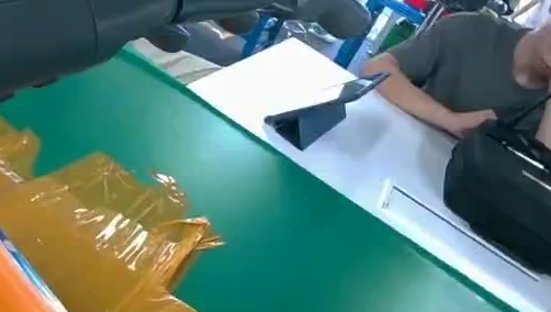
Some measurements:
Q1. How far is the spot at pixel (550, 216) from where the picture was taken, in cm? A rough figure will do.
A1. Roughly 76 centimetres

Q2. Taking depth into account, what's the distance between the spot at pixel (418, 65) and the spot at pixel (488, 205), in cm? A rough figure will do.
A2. Roughly 56 centimetres

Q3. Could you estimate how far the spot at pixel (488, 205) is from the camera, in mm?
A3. Roughly 788 millimetres

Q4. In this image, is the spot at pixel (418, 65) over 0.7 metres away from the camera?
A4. Yes

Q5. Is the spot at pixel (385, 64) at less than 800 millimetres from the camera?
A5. No

